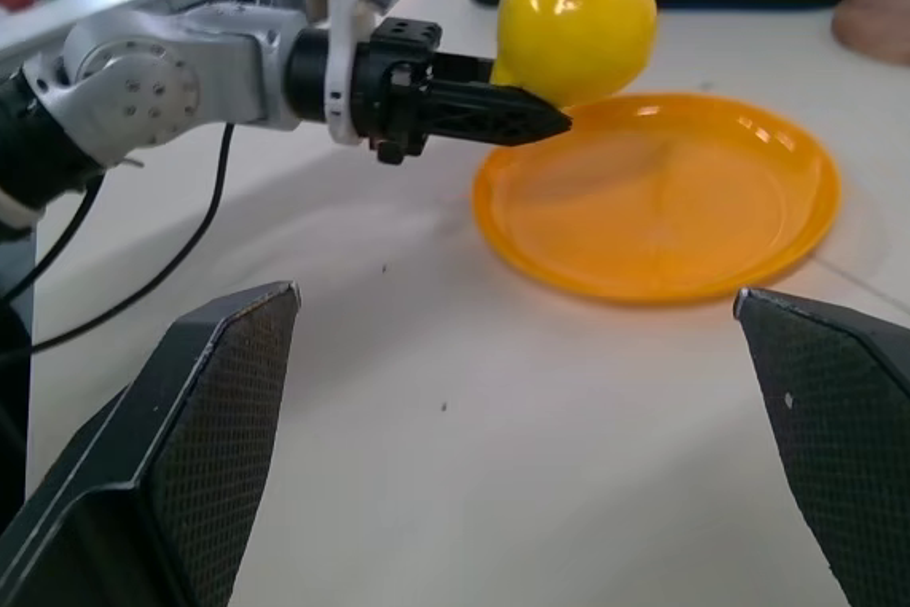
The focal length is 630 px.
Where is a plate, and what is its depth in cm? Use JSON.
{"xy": [674, 209], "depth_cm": 34.8}
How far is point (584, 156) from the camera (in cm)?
40.5
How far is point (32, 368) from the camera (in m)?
0.36
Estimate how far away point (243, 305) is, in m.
0.09
